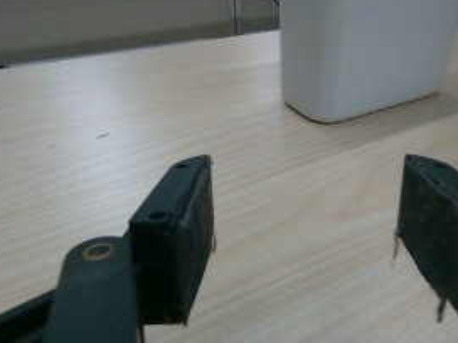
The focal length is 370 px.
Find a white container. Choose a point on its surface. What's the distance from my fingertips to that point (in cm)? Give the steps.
Where the fingertips would meet: pixel (309, 179), depth: about 11.4 cm
White container: pixel (376, 32), depth: about 25.0 cm
Ahead = object depth - fingertip depth = 25.0 - 11.4 = 13.6 cm
Right of the fingertips: about 5.8 cm
Down from the fingertips: about -9.1 cm
Straight-line distance = sqrt(ahead^2 + right^2 + down^2) = sqrt(13.6^2 + 5.8^2 + (-9.1)^2) = 17.4 cm
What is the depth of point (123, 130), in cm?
26.5
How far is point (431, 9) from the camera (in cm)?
26.5
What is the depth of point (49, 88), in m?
0.324
